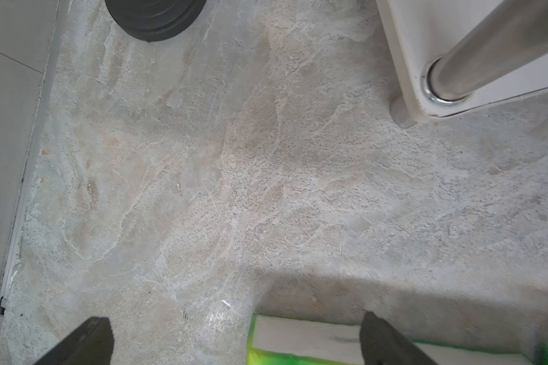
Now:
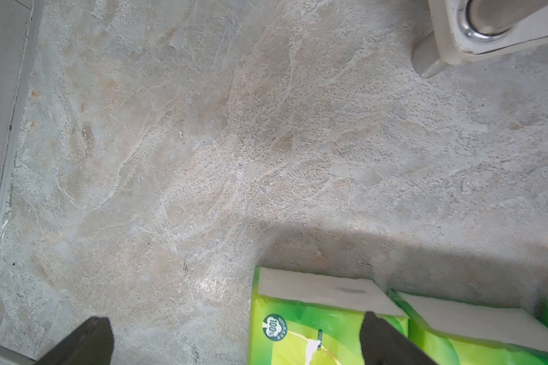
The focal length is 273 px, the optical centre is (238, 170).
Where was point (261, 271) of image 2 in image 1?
[257, 319]
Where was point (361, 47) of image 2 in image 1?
[342, 101]
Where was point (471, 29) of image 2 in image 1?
[434, 95]
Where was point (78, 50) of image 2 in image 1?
[85, 112]
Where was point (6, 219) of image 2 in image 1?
[15, 271]
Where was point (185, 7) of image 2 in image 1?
[181, 70]
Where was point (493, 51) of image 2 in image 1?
[456, 114]
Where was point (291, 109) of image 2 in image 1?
[280, 160]
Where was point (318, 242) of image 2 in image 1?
[313, 289]
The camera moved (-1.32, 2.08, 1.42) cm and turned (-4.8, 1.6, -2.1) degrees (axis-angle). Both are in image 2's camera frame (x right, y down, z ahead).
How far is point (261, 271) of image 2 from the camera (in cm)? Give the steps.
In image 1: (257, 319)
Lens distortion: small, but non-square pixels can throw off triangulation
Estimated depth ≈ 22.0 cm
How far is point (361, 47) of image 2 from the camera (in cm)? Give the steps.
In image 1: (342, 101)
Lens distortion: small, but non-square pixels can throw off triangulation
Estimated depth ≈ 22.2 cm
